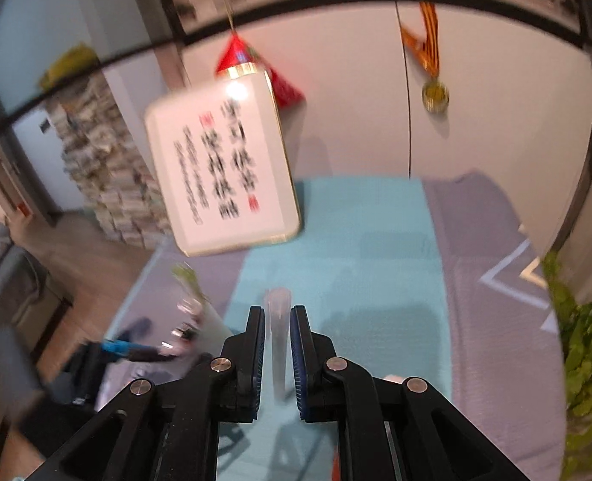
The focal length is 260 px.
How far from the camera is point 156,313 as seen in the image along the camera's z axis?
1.021ft

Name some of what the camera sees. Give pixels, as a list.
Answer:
- clear pen (277,299)

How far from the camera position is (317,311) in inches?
10.91

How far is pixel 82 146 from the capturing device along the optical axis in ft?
2.945

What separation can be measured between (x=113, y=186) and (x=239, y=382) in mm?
1331

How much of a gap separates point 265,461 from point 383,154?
2.017ft

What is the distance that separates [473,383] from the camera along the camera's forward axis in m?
0.178

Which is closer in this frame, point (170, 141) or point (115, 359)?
point (115, 359)

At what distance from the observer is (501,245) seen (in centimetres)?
27.5

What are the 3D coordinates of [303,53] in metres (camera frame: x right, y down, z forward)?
(0.022, -0.394, 0.453)

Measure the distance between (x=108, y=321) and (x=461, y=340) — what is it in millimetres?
1316

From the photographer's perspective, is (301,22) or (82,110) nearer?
(301,22)

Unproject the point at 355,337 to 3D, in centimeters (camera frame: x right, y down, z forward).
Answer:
(6.1, 9.6, 24.6)

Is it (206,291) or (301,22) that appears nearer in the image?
(206,291)

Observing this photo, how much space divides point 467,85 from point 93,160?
143.6cm

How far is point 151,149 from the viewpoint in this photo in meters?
0.330

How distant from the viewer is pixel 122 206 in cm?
113.1

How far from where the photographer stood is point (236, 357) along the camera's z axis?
0.269ft
